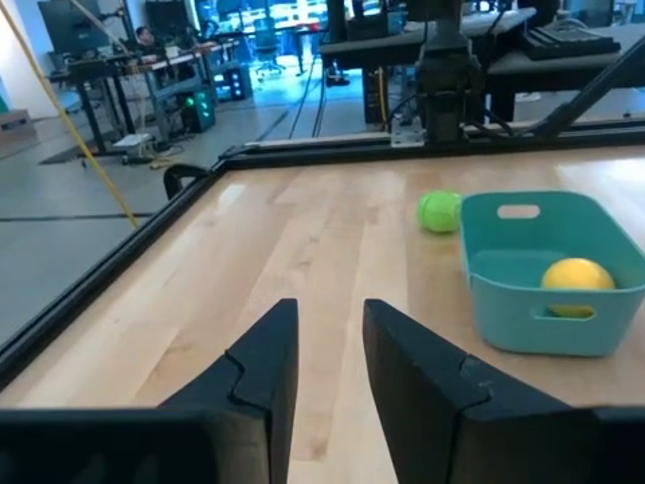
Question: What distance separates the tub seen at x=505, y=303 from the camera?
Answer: approximately 10.7 inches

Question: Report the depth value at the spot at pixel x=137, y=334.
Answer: approximately 14.1 inches

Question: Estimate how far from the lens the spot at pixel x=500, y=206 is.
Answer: approximately 15.3 inches

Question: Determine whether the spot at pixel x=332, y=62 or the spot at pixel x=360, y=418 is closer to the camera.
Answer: the spot at pixel x=360, y=418

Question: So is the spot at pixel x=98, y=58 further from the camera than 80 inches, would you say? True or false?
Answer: true

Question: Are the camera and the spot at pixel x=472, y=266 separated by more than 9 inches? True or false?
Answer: true

